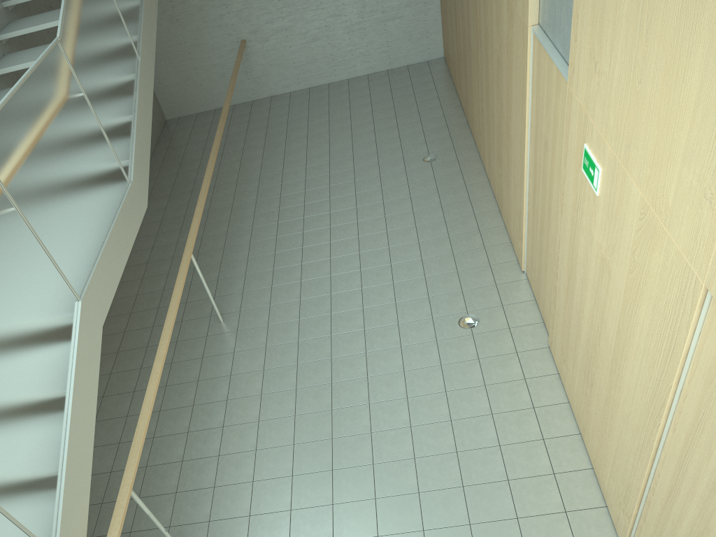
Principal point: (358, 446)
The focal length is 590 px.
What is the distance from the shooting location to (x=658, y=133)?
2416 mm

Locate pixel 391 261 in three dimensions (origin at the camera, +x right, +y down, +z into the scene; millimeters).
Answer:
(356, -1934, 6228)

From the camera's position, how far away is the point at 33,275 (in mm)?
3351

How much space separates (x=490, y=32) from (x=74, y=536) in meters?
5.61

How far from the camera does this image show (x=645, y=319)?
2.85 metres

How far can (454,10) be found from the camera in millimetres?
7610

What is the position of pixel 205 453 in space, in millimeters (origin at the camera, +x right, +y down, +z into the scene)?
(-1288, 60, 5009)

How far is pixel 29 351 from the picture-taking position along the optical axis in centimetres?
321

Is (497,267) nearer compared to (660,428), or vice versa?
(660,428)

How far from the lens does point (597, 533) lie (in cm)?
388

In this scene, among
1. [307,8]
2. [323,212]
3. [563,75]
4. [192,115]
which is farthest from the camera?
[192,115]

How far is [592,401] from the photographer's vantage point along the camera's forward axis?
395 cm

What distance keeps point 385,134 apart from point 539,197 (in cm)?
426

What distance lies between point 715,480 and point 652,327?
78 centimetres

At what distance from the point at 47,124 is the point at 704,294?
3.85 m

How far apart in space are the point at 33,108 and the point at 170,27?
701cm

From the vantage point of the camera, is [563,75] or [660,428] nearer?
[660,428]

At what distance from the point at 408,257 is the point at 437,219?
0.72 meters

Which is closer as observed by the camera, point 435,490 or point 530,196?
point 435,490

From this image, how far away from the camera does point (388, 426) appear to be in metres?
4.80

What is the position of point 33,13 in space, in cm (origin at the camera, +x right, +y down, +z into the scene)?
(-357, -475, 653)

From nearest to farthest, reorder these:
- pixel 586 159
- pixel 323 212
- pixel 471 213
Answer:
pixel 586 159
pixel 471 213
pixel 323 212

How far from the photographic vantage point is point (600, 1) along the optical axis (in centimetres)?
280
